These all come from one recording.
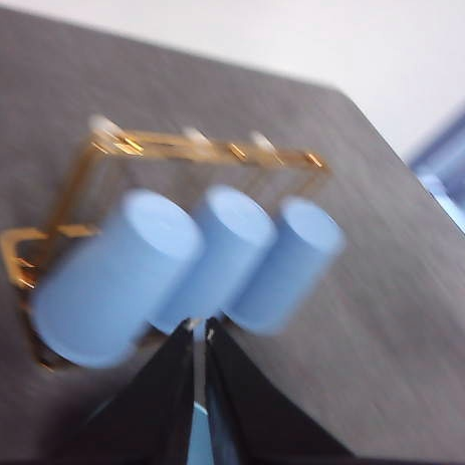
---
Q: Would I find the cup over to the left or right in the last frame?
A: left
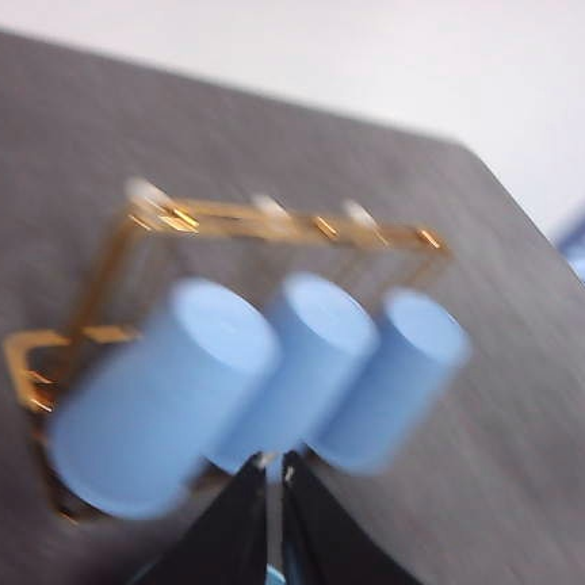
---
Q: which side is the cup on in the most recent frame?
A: left
